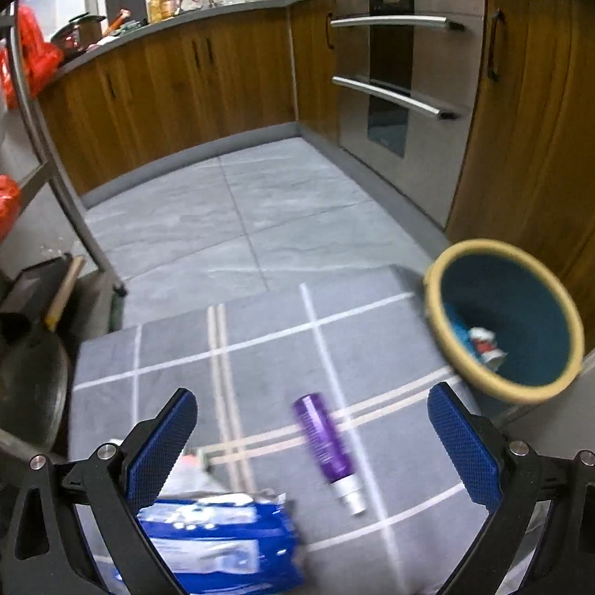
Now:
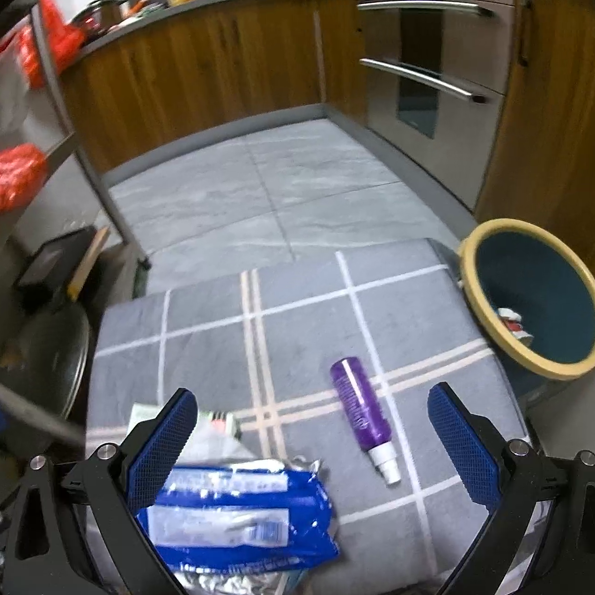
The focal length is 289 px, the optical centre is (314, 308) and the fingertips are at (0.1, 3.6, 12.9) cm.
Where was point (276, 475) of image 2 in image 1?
[244, 508]
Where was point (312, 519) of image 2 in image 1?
[281, 548]
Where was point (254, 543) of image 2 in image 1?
[226, 570]
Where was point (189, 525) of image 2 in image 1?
[165, 554]
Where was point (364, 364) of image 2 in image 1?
[328, 399]
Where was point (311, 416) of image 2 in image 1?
[277, 450]
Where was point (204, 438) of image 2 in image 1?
[177, 472]
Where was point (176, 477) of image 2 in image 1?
[153, 510]
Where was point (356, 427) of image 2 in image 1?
[319, 460]
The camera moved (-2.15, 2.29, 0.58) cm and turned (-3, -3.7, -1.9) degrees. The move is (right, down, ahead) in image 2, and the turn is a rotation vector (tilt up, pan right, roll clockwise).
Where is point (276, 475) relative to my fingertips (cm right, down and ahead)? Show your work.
Same point in image 1: (244, 508)
Lens distortion: too large to triangulate
Depth by eye: about 20.5 cm
Right of the camera: about -3.1 cm
Down from the camera: about 13.5 cm
From the fingertips = (right, down, depth) - fingertips = (-3.1, 13.5, 20.5) - (0.1, 3.6, 12.9) = (-3.2, 9.9, 7.6) cm
Between the fingers? no
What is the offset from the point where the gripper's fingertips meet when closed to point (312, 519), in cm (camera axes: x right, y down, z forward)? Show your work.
Same point in image 1: (281, 548)
Lens distortion: too large to triangulate
Depth by eye: about 17.5 cm
Right of the camera: about -0.1 cm
Down from the camera: about 15.9 cm
From the fingertips = (right, down, depth) - fingertips = (-0.1, 15.9, 17.5) - (0.1, 3.6, 12.9) = (-0.2, 12.3, 4.6) cm
Between the fingers? no
